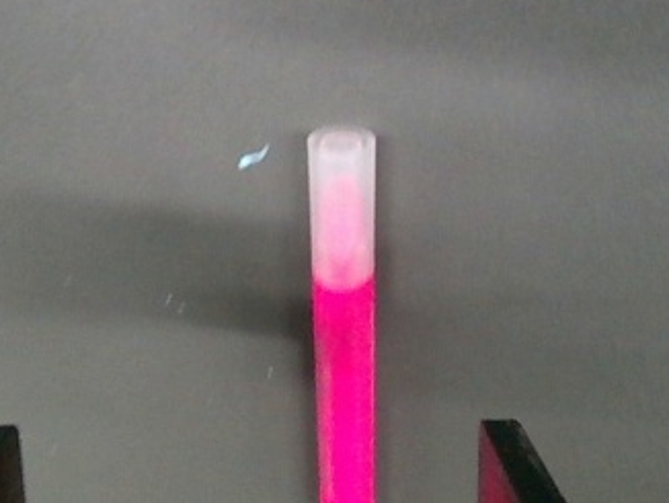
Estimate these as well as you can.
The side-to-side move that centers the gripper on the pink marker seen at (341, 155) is 1.9 centimetres to the right.
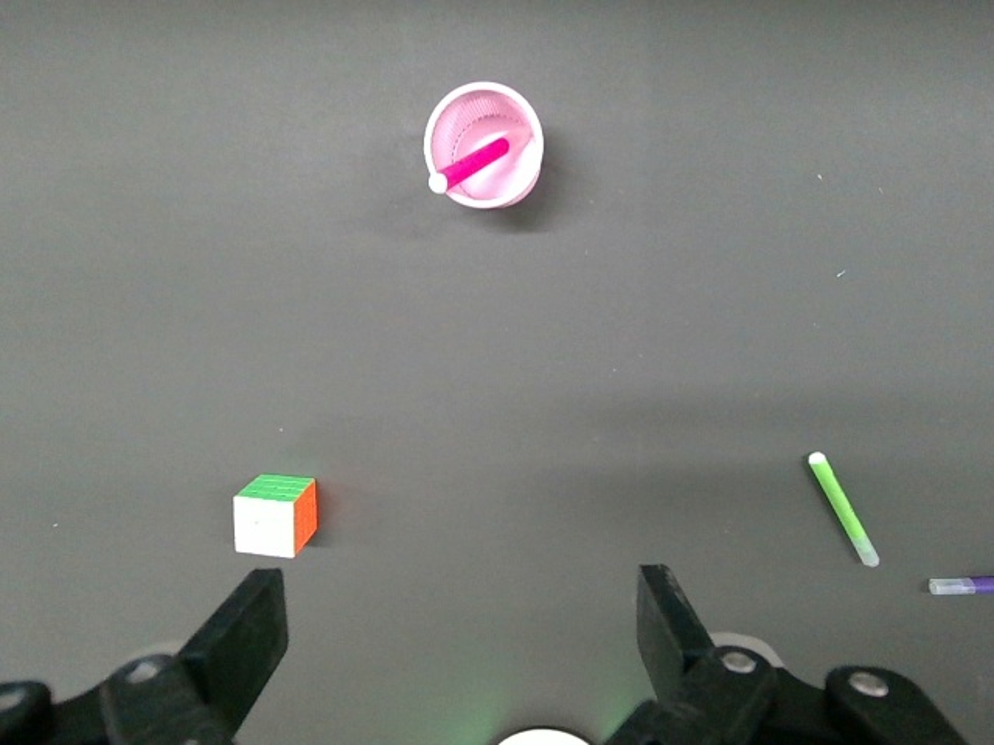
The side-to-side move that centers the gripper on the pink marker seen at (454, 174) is 2.5 centimetres to the left.
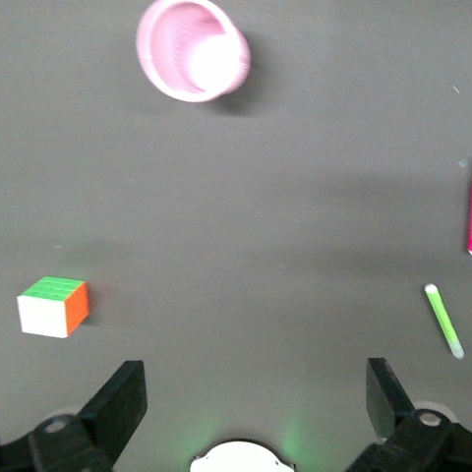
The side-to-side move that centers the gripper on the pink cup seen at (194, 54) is 9.1 centimetres to the left.
